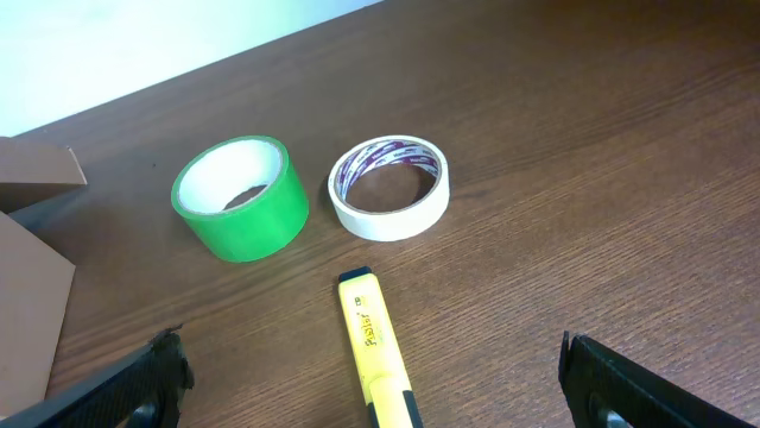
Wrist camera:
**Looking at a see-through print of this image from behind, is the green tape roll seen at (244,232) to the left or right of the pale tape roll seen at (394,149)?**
Right

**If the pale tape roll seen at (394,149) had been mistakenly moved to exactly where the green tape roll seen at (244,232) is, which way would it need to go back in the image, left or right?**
Right

